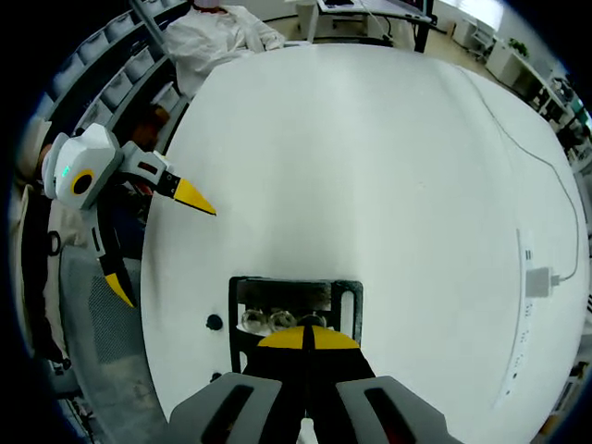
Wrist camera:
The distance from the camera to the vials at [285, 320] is 13.6 cm.
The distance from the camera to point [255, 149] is 23.1 cm.
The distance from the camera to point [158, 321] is 20.2 cm.
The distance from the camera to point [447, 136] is 20.1 cm.
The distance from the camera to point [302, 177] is 21.3 cm.
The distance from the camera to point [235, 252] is 20.5 cm.
